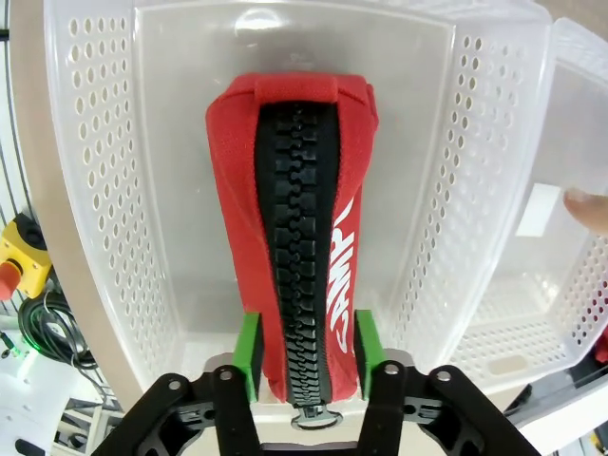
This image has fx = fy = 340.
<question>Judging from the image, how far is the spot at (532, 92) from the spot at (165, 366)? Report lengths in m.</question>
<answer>roughly 0.301 meters</answer>
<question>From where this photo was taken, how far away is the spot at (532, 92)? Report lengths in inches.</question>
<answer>The camera is 4.9 inches from the spot at (532, 92).</answer>
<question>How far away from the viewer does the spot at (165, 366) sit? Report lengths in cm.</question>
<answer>I'd say 24.6 centimeters.</answer>
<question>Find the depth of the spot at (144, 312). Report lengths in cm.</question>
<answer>It's roughly 21.0 centimeters from the lens.</answer>
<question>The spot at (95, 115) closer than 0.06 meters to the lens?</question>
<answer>nope</answer>
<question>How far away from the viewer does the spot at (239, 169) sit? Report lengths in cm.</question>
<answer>It's about 11.7 centimeters away.</answer>
